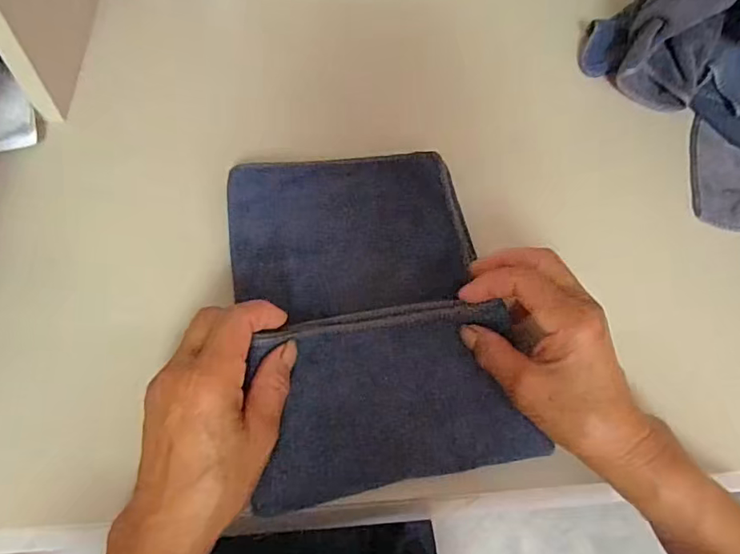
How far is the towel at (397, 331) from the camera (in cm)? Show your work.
Edges: (388, 155), (388, 485)
Physical size ≈ 21.8 cm
Size in the image = 485 - 155 = 330 px
Focal length ≈ 520 px
Depth = focal length * physical size / size in the image = 520 * 21.8 / 330 = 34.4 cm
